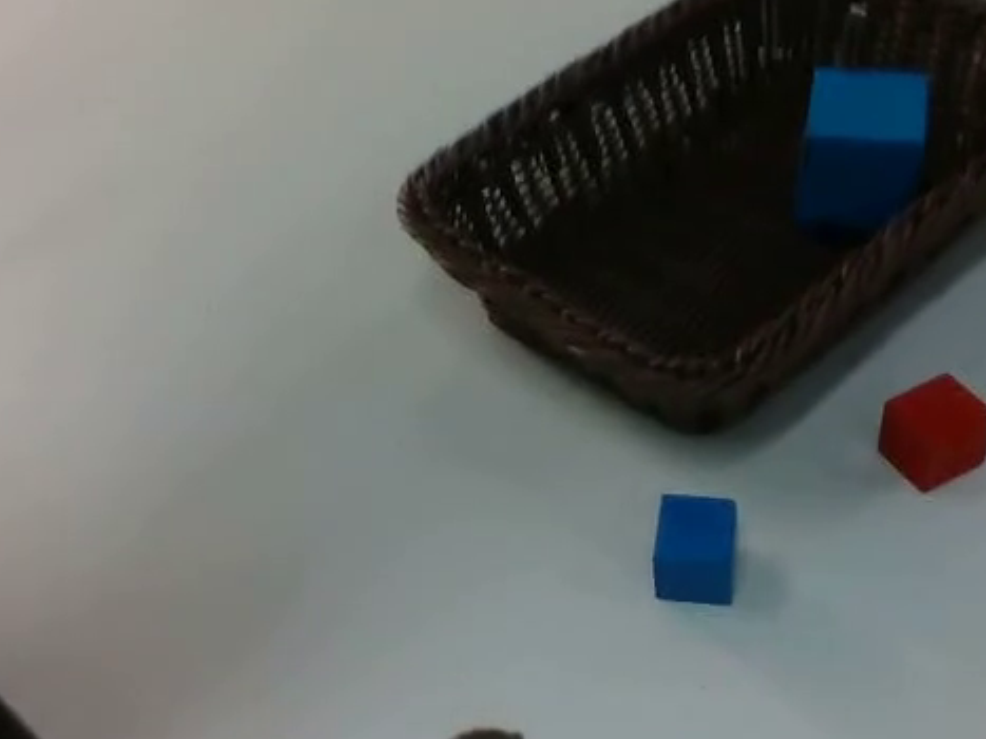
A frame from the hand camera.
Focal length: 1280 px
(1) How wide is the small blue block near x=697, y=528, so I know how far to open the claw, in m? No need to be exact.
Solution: 0.03 meters
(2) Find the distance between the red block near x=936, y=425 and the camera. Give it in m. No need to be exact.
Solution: 0.49 meters
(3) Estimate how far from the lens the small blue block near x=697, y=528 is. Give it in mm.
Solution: 464 millimeters
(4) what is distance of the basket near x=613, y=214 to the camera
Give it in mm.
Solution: 619 millimeters
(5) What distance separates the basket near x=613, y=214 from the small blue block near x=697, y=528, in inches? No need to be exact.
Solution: 8 inches
